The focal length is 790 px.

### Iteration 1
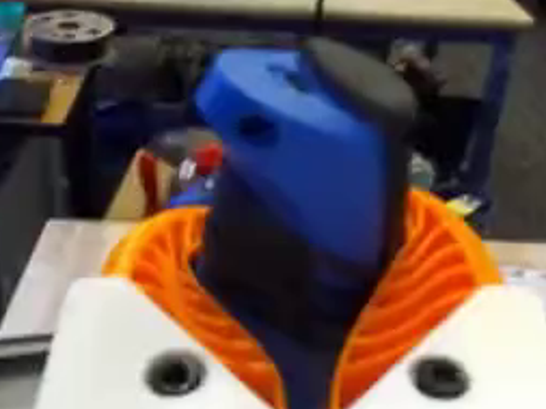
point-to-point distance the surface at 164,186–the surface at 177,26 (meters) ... 1.1

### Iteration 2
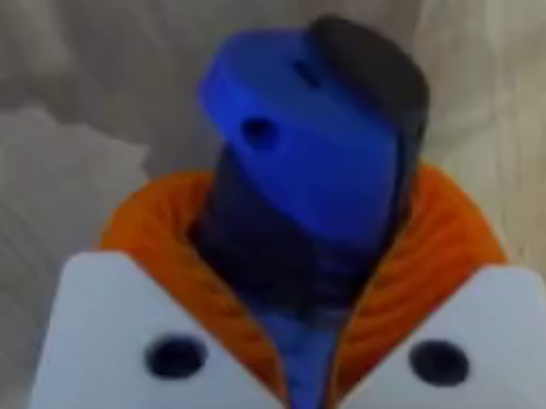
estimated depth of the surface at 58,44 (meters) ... 0.2
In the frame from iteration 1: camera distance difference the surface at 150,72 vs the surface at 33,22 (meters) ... 1.2
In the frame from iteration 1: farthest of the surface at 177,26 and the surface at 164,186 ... surface at 177,26
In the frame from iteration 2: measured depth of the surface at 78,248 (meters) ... 0.2
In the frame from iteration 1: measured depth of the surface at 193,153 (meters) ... 1.4
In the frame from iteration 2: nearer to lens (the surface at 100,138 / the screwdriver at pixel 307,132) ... screwdriver at pixel 307,132
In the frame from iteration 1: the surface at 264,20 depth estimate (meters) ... 2.3
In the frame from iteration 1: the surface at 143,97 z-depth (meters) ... 2.9
